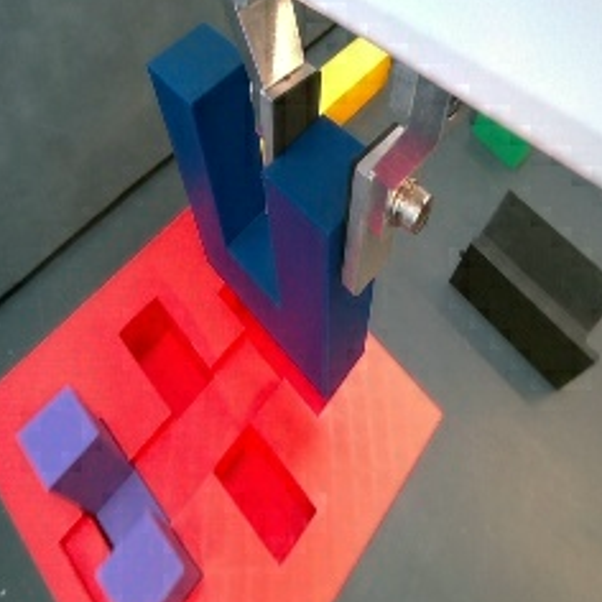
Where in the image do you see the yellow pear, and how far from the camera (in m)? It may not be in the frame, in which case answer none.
none
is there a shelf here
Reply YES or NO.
NO
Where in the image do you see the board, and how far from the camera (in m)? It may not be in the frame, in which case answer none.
column 366, row 442, 0.269 m
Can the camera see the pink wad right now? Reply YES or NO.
NO
